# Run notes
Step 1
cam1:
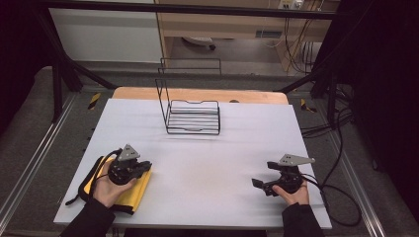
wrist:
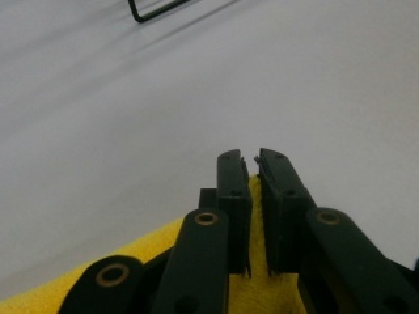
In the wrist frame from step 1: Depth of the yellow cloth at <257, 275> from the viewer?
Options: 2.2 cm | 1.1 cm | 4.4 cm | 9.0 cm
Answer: 9.0 cm
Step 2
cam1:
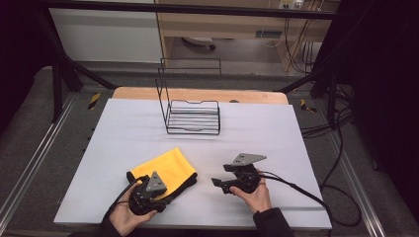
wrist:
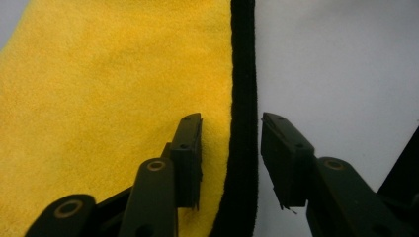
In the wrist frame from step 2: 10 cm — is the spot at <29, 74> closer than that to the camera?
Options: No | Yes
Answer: No
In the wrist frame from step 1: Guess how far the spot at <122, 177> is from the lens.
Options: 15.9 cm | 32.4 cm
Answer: 15.9 cm
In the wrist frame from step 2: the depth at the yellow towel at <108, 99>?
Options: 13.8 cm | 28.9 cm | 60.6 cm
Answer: 13.8 cm
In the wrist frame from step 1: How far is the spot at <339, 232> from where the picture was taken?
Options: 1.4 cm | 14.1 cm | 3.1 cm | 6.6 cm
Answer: 6.6 cm
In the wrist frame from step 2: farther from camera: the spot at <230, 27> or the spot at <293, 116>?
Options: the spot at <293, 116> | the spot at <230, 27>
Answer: the spot at <230, 27>
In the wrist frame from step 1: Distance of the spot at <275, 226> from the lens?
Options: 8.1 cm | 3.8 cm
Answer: 8.1 cm
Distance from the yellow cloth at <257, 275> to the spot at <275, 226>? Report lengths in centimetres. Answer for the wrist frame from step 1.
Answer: 2.0 cm.
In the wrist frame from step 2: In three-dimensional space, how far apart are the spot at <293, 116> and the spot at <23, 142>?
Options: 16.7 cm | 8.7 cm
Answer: 16.7 cm
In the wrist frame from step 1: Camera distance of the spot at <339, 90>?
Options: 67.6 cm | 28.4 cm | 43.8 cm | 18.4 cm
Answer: 18.4 cm
